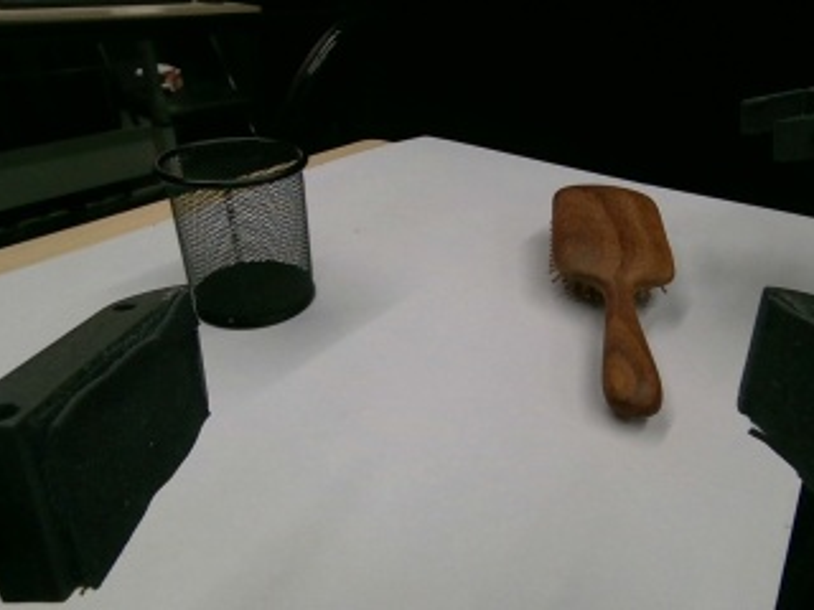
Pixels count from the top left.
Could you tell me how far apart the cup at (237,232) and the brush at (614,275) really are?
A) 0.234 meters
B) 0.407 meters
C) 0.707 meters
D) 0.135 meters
A
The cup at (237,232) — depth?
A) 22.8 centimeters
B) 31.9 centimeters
B
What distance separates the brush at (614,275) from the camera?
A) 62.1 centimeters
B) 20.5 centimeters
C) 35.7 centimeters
C
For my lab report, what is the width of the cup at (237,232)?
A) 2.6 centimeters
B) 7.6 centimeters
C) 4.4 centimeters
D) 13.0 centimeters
B
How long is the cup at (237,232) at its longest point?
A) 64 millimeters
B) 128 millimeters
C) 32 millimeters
B
